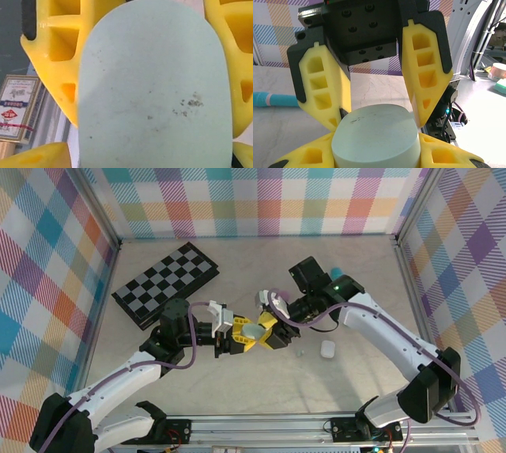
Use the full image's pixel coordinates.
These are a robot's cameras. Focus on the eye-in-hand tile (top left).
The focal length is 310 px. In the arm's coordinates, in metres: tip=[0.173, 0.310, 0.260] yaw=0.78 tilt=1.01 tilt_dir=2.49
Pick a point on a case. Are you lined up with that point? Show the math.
Case: at (155, 113)
Spot straight below the gripper: (144, 159)
Gap right in the picture: about 0.009 m
Gap up in the picture: about 0.006 m
Picture right, in the arm's axes = (cos(yaw), sin(yaw)) = (cos(0.78), sin(0.78)) = (0.711, 0.703)
Picture up, in the arm's axes = (-sin(yaw), cos(yaw)) = (-0.703, 0.711)
Move = gap right * picture right + gap up * picture up = 0.009 * (0.711, 0.703) + 0.006 * (-0.703, 0.711) = (0.002, 0.011) m
Target = tip + move = (0.173, 0.310) + (0.002, 0.011) = (0.175, 0.321) m
Distance to move = sqrt(0.002^2 + 0.011^2) = 0.011 m
Lined up (within 0.02 m)? 0.011 < 0.02, so yes
